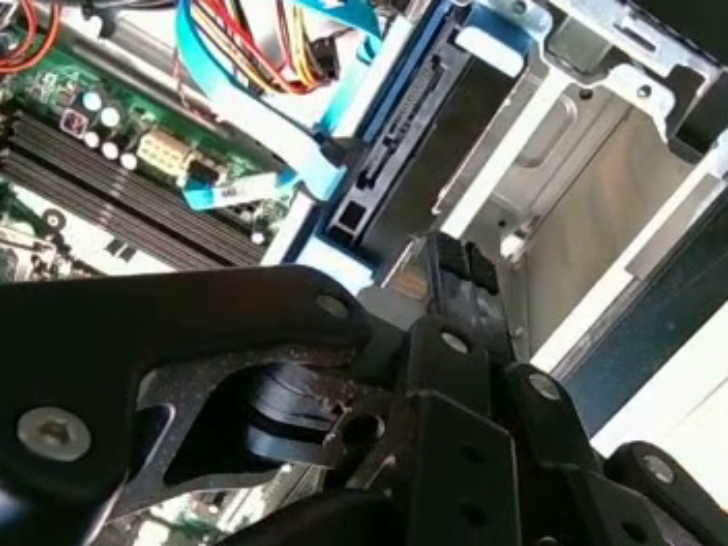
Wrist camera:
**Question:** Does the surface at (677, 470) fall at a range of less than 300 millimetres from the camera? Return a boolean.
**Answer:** true

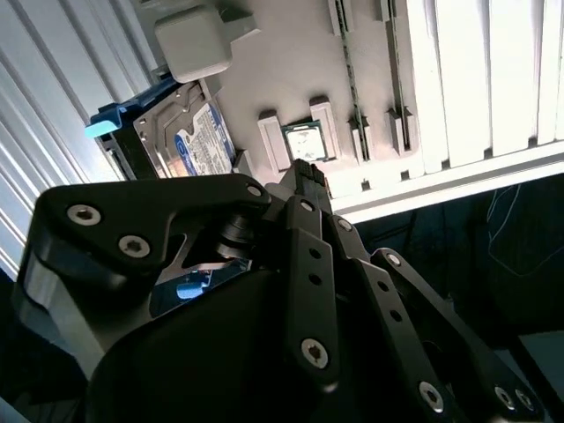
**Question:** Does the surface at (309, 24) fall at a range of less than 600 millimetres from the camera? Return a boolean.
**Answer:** true

